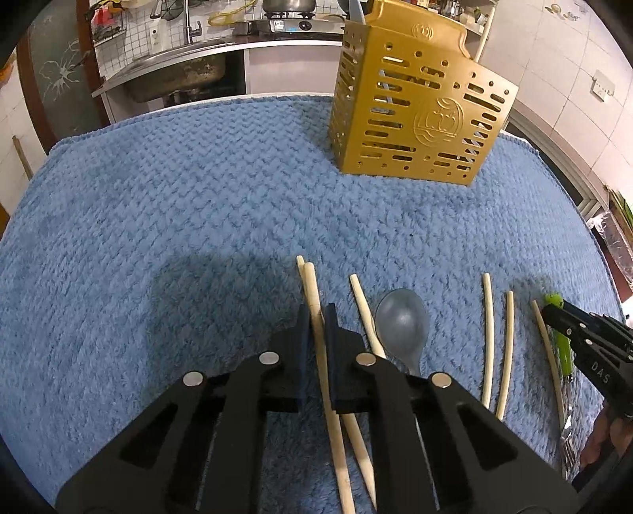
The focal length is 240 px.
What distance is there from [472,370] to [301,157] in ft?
0.725

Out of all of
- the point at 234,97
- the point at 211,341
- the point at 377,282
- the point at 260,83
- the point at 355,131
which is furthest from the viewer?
the point at 260,83

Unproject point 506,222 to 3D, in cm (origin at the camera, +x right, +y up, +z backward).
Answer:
(20.3, 3.1, -20.2)

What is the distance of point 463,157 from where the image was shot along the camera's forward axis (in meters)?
0.195

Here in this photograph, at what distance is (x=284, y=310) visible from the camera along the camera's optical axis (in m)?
0.135

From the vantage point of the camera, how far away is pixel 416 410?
6.2cm

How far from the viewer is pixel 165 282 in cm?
13.5

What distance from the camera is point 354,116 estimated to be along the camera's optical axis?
161 millimetres

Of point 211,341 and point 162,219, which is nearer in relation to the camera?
point 211,341

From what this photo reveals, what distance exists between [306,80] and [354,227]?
1053 millimetres

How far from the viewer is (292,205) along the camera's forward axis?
0.585 ft

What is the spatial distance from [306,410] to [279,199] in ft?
0.471

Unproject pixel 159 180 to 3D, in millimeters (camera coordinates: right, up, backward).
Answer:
(-144, 66, -185)

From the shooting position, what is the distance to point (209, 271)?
14.3cm

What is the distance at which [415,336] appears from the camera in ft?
0.411

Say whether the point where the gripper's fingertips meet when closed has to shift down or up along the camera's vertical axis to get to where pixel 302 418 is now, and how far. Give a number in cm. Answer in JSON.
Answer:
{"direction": "down", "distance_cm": 4.9}

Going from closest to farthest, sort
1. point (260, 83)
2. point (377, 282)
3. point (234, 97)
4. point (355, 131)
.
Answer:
point (377, 282)
point (355, 131)
point (234, 97)
point (260, 83)

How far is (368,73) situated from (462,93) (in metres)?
0.081

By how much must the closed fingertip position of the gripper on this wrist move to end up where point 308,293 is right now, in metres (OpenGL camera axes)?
(-0.004, 0.011, -0.008)

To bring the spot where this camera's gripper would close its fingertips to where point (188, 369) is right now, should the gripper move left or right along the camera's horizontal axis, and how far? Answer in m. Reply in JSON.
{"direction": "left", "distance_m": 0.069}

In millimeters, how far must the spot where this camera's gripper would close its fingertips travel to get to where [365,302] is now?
31

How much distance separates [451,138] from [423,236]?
96mm

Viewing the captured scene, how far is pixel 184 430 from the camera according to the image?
42 millimetres

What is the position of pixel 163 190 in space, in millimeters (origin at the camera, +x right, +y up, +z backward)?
(-132, 54, -178)

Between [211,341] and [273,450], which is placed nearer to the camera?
[273,450]

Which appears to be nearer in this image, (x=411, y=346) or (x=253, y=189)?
(x=411, y=346)

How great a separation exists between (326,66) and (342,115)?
99.0 cm
